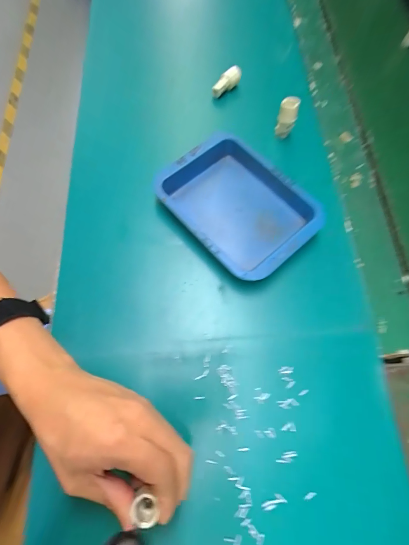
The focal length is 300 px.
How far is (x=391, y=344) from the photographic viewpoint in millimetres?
285

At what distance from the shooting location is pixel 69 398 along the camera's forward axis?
0.710ft

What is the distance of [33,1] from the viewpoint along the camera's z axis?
54.59 inches

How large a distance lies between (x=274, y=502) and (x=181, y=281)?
203 millimetres

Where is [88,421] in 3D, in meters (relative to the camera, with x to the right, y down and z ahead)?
(-0.077, 0.099, 0.200)

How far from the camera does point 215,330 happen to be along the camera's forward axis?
0.934 feet

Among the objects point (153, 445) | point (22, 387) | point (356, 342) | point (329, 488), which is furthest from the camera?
point (356, 342)

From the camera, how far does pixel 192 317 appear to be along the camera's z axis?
0.951 ft

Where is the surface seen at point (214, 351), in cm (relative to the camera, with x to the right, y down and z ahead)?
(0.9, 7.3, 27.8)

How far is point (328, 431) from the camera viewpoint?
0.847 ft

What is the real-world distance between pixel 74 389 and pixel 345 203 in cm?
32.5

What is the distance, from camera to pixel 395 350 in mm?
283

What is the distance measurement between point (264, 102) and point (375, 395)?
44.8cm

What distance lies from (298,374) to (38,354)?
0.221 m

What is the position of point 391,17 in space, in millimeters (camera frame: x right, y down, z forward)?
(487, -664, 781)

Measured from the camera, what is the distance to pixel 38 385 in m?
0.222

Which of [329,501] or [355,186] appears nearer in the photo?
[329,501]

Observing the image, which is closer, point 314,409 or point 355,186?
point 314,409

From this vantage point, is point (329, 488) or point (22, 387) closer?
point (22, 387)

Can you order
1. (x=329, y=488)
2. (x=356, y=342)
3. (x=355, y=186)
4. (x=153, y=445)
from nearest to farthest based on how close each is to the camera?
(x=153, y=445)
(x=329, y=488)
(x=356, y=342)
(x=355, y=186)

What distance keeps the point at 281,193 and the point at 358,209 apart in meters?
0.090

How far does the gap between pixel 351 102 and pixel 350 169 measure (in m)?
0.109

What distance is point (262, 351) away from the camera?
27.8 centimetres
